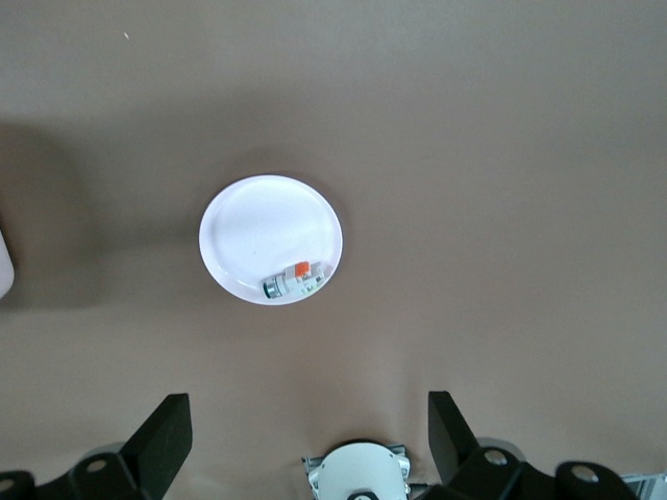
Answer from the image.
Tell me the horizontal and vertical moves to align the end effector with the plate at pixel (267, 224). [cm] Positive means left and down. (+7.5, -5.3)
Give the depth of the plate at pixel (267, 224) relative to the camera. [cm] 52.6
